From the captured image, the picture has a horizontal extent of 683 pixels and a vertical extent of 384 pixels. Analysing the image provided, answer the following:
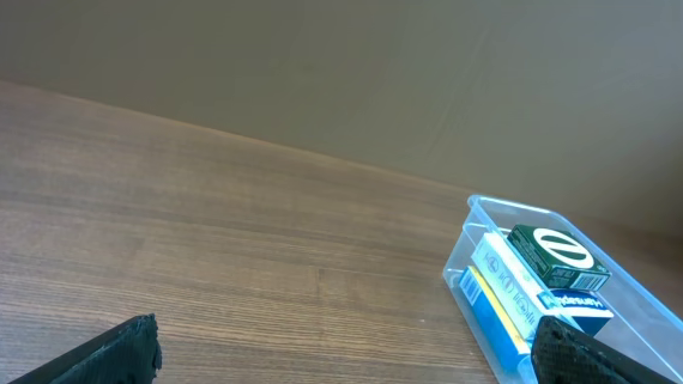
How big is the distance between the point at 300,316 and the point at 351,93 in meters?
0.36

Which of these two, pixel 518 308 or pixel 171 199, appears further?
pixel 171 199

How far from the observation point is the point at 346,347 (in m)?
0.31

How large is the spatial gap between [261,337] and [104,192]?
0.742 ft

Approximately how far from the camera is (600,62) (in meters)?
0.60

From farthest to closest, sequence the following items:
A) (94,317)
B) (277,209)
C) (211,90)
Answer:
(211,90) > (277,209) > (94,317)

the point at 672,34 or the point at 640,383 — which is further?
the point at 672,34

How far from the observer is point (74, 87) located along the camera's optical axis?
539 mm

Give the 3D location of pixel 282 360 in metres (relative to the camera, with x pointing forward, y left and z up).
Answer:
(0.285, 0.044, -0.125)

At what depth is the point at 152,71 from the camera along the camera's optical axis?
539mm

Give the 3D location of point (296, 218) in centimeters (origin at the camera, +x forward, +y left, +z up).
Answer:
(45.1, 5.2, -3.1)

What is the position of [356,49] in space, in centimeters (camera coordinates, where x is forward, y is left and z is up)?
(55.3, -2.1, 20.2)

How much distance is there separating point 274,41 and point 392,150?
9.70 inches

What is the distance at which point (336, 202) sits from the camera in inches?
20.15

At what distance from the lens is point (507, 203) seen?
41.3 cm

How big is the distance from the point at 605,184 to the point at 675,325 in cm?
50.6

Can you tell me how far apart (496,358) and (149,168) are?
0.41 m

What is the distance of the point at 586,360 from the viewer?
73 millimetres

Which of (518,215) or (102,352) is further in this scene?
(518,215)

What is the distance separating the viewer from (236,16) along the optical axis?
0.51 m

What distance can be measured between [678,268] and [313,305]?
0.72 metres

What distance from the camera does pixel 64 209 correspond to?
1.151 ft

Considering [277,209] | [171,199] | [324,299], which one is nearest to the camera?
[324,299]
